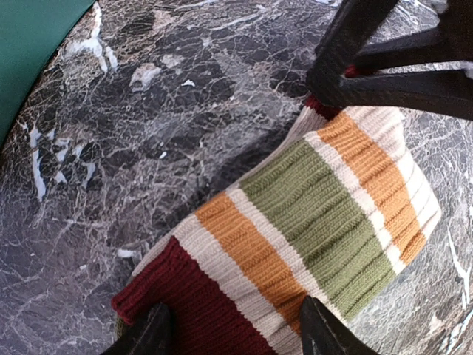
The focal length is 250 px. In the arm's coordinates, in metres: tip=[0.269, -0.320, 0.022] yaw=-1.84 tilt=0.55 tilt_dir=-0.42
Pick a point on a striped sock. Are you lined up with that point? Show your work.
Striped sock: pixel (332, 218)
Going straight down, the gripper lands at: (235, 310)
Offset right in the picture ≈ 0.038 m
Offset up in the picture ≈ 0.035 m
Picture right, in the arm's axes = (cos(yaw), sin(yaw)) = (cos(-1.84), sin(-1.84)) = (-0.266, -0.964)
Picture up, in the arm's axes = (-sin(yaw), cos(yaw)) = (0.964, -0.266)
Move = offset right × picture right + offset up × picture up = 0.038 × (-0.266, -0.964) + 0.035 × (0.964, -0.266) = (0.024, -0.046) m
Target = tip + move = (0.269, -0.320) + (0.024, -0.046) = (0.293, -0.366) m
Length of the move = √(0.024² + (-0.046)²) = 0.052 m
Lined up (within 0.02 m)? 0.052 ≥ 0.02, so no
